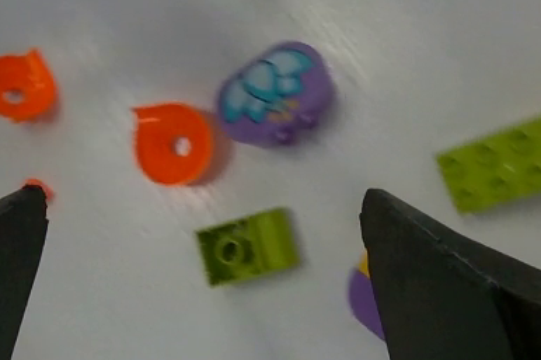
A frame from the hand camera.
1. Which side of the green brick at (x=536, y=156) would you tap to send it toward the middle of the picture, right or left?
Right.
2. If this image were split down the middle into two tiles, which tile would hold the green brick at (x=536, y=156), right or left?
Right.
